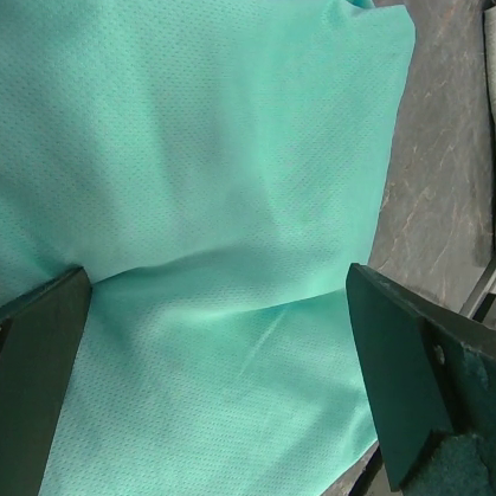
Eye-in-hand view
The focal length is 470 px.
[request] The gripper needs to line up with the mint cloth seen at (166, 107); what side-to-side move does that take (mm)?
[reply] left 13 mm
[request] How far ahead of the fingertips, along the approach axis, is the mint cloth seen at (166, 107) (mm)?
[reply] 29 mm
